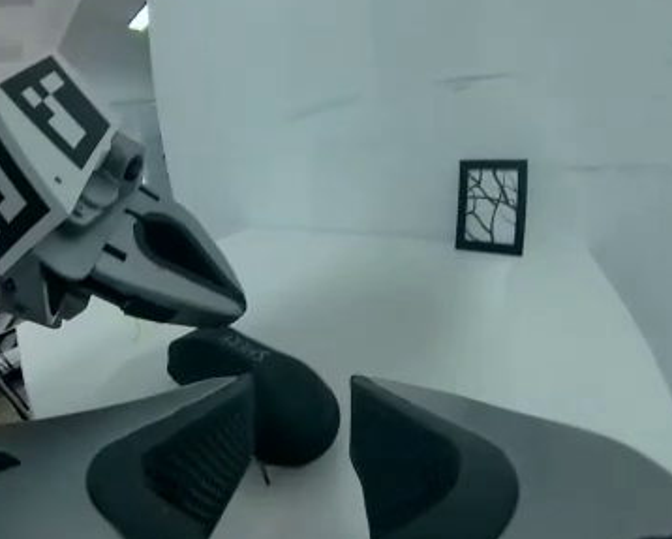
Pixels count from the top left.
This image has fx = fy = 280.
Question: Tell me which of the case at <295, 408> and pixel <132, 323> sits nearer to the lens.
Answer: The case at <295, 408>.

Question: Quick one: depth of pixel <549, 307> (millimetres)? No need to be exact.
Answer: 284 mm.

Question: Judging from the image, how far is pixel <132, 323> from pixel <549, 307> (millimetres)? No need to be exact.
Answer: 511 mm.

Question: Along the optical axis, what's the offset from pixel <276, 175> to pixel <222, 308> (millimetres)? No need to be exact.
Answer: -489 mm.

